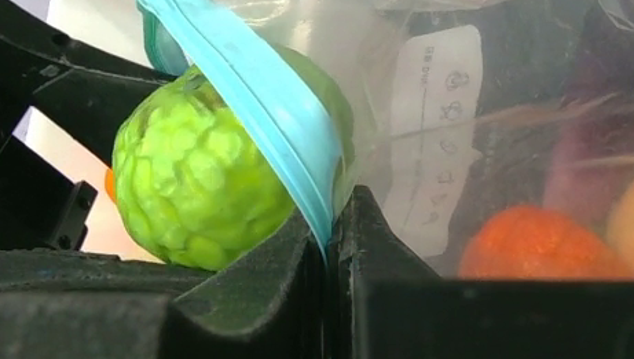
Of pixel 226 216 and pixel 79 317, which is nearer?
pixel 79 317

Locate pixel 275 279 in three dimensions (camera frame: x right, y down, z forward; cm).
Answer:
(-0.6, 1.4, 8.8)

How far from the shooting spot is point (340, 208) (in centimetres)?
12.1

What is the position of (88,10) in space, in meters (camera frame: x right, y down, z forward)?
(-0.243, -0.181, 0.643)

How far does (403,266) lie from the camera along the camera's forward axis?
9.3cm

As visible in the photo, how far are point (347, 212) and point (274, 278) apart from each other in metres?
0.04

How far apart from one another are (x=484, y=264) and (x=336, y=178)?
167mm

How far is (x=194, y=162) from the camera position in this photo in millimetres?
161

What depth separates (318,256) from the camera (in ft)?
0.38

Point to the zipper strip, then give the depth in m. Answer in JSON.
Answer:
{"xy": [250, 102], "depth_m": 0.111}

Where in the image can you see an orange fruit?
(532, 244)

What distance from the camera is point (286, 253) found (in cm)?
10.0

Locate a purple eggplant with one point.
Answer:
(594,150)

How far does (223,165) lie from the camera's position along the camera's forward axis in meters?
0.16

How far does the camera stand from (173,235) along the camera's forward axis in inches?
6.60

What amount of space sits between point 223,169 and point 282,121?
5.3cm

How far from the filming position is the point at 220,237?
6.53 inches

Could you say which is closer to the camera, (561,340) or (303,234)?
(561,340)

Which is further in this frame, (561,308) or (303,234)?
(303,234)

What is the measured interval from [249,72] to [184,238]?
67 mm
